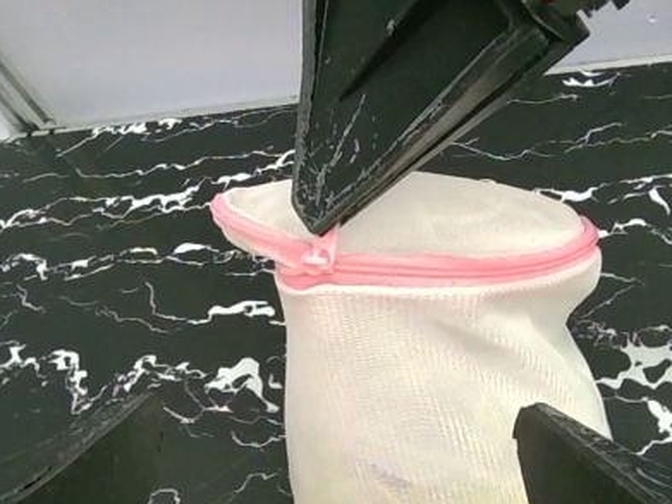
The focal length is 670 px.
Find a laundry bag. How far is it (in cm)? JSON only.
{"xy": [428, 310], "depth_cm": 21.7}
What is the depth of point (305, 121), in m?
0.182
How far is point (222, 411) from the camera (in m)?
0.443
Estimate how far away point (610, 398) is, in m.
0.375
